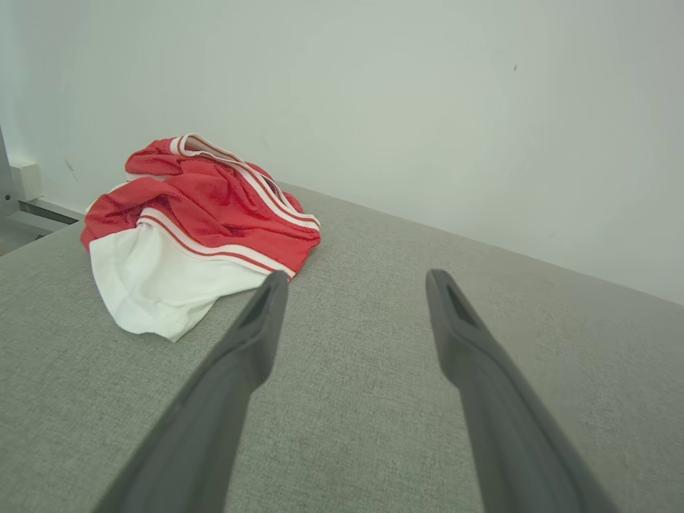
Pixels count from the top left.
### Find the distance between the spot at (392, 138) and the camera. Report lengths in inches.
25.4

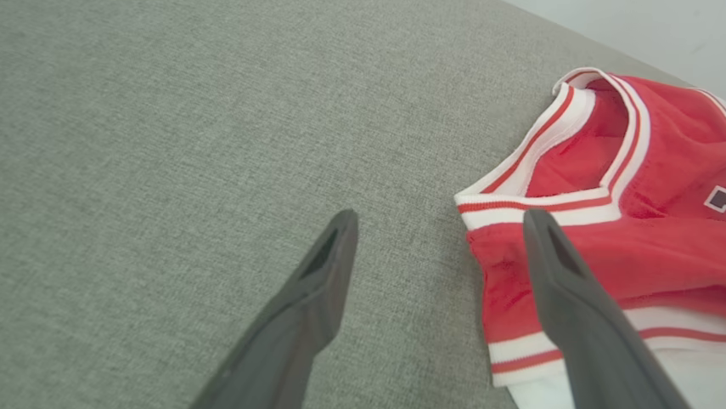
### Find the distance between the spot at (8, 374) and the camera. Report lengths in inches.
5.5

